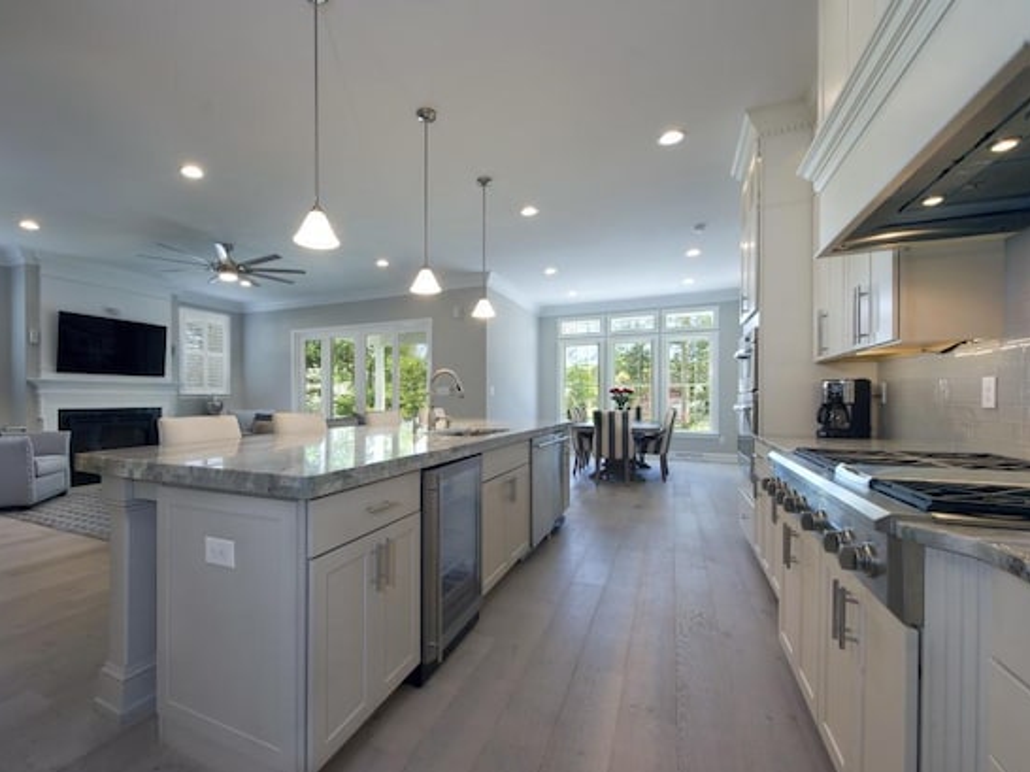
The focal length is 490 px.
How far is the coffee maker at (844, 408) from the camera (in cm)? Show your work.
Edge pixels: (844, 378), (844, 438)
Actual span: about 30.0 cm
Span in the image = 438 - 378 = 60 px
Depth = focal length * actual span / span in the image = 490 * 30.0 / 60 = 245.0 cm
